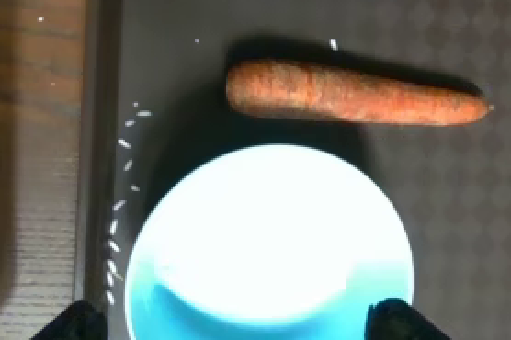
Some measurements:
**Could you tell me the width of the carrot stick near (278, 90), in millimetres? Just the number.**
22

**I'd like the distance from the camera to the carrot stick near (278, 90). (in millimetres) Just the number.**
257

